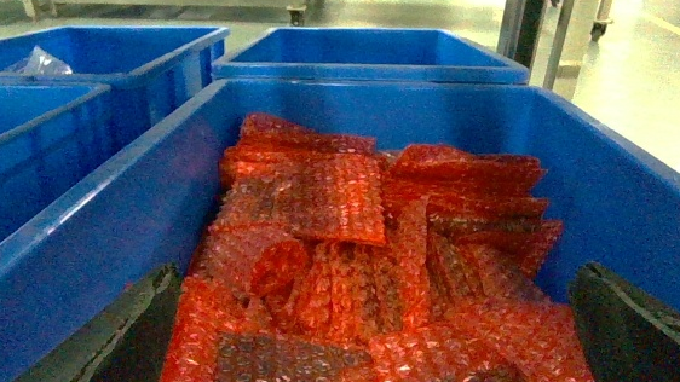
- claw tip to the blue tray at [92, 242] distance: 0.202 metres
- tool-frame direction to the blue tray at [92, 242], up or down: down
